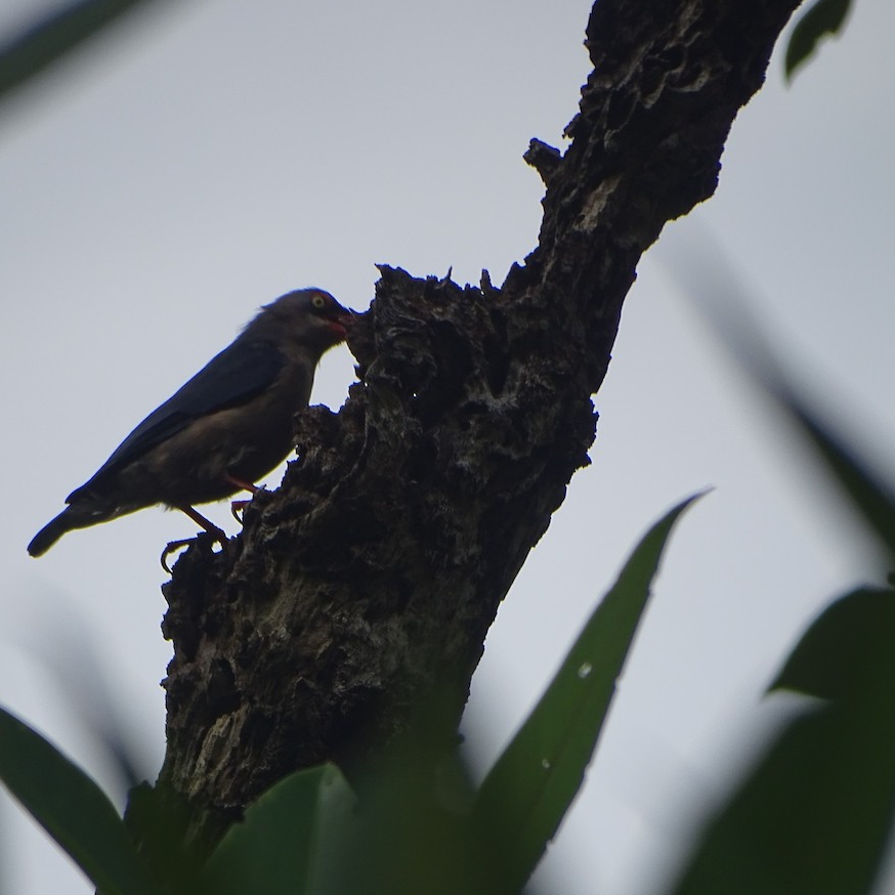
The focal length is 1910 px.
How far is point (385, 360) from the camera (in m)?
0.394
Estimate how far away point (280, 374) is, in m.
0.588
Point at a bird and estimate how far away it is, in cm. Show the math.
Pixel: (215, 423)
Endpoints: (34, 556), (348, 310)
Apparent span = √((348 − 34)² + (556 − 310)²) = 399 px
Real span ≈ 12.0 cm
Depth = focal length × real span / apparent span = 1910 × 12.0 / 399 = 57.4 cm
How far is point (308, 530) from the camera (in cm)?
39.1
